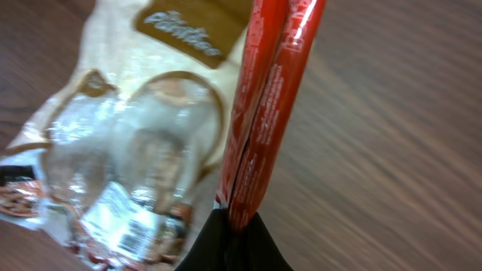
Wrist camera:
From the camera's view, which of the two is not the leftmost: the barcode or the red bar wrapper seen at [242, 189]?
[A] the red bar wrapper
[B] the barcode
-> A
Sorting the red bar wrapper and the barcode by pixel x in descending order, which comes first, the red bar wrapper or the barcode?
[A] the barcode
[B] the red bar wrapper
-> B
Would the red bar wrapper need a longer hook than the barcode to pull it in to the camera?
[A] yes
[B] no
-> B
